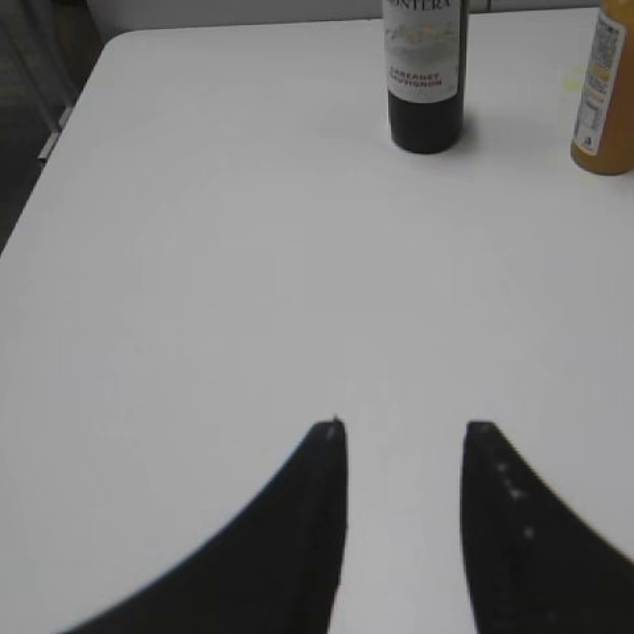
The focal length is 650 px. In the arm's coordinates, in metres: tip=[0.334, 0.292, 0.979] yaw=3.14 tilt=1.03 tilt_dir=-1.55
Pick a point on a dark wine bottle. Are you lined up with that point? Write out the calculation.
Dark wine bottle: pixel (424, 29)
Where the gripper would land if it went straight down: below the picture
Offset right in the picture ≈ 0.011 m
Offset up in the picture ≈ 0.361 m
Picture right, in the arm's axes = (cos(yaw), sin(yaw)) = (cos(3.14), sin(3.14)) = (-1.000, 0.002)
Picture up, in the arm's axes = (-sin(yaw), cos(yaw)) = (-0.002, -1.000)
Move = offset right × picture right + offset up × picture up = 0.011 × (-1.000, 0.002) + 0.361 × (-0.002, -1.000) = (-0.012, -0.361) m
Goal = tip + move = (0.334, 0.292) + (-0.012, -0.361) = (0.322, -0.069) m
Distance to move = √((-0.012)² + (-0.361)²) = 0.361 m
Lined up (within 0.02 m)? 0.361 ≥ 0.02, so no
